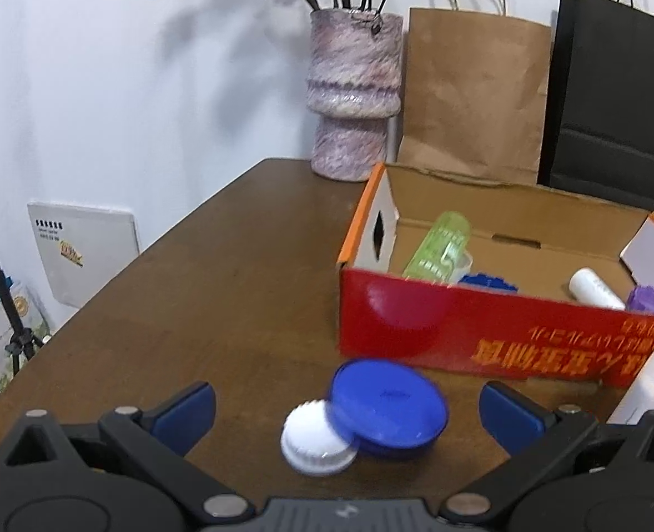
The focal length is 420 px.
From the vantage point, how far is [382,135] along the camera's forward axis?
0.564 m

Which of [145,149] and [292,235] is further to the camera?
[145,149]

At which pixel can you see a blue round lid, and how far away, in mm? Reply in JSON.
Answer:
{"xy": [387, 406], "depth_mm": 203}

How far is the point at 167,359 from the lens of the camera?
26.2cm

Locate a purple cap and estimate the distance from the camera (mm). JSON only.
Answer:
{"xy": [652, 298], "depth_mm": 283}

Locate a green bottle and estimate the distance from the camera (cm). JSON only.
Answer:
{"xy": [437, 245], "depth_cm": 29.6}

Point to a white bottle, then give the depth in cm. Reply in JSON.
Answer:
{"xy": [597, 287], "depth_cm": 30.3}

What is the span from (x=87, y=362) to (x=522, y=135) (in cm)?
56.4

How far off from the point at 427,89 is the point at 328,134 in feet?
0.508

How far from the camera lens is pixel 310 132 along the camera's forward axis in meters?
0.668

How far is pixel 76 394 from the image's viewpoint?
0.227 m

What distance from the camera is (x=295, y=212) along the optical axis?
1.560 ft

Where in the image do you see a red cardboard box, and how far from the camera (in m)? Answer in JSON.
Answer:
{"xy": [518, 346], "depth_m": 0.233}

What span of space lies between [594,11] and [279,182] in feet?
1.616

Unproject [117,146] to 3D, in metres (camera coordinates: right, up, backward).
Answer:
(-0.447, 0.256, -0.776)

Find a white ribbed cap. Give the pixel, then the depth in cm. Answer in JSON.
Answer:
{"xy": [316, 439], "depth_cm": 19.4}

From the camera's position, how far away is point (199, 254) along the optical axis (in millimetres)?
385

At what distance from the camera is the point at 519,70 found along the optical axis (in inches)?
18.71

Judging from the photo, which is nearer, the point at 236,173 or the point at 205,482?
the point at 205,482

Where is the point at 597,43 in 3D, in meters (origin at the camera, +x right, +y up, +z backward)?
(0.340, 0.291, -0.389)

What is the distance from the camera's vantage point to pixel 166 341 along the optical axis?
10.97 inches

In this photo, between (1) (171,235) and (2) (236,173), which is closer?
(1) (171,235)

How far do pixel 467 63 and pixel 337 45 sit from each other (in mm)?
181
